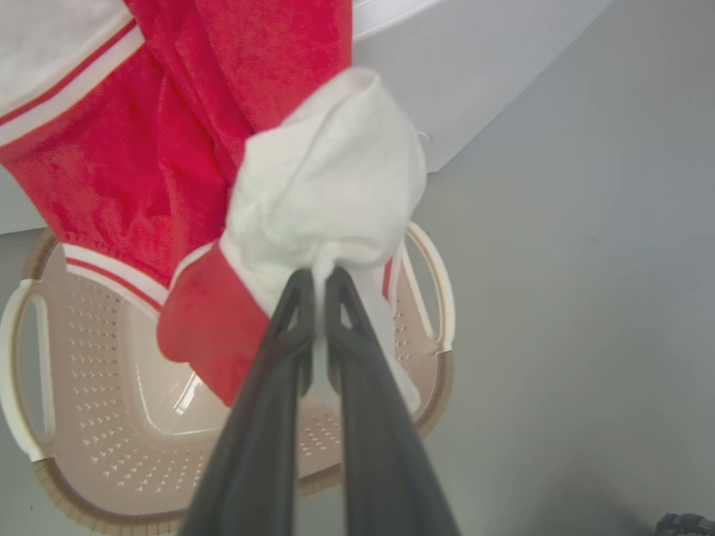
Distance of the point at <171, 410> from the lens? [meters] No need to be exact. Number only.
0.37
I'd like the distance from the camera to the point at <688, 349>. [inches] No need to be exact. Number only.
23
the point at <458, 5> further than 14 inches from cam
No.
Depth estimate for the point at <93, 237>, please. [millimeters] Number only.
215
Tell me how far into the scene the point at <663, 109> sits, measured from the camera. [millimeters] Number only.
734
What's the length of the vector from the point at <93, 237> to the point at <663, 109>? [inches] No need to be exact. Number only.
37
